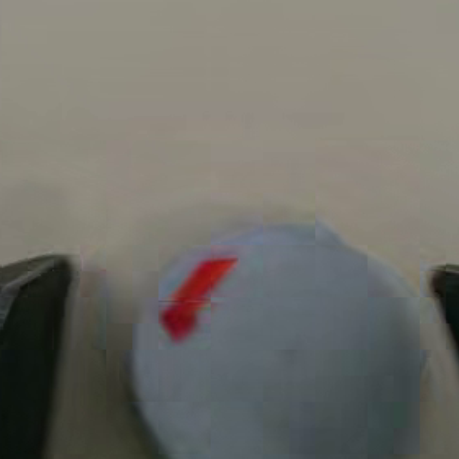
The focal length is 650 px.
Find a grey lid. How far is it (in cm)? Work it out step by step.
Location: (276, 374)
Edge pixels: (131, 369), (420, 369)
Span in the image = 420 − 131 = 289 px
Actual span ≈ 4.4 cm
Depth = focal length × actual span / span in the image = 650 × 4.4 / 289 = 9.9 cm
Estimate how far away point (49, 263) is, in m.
0.090
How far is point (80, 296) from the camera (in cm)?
11.3
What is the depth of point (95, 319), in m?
0.111
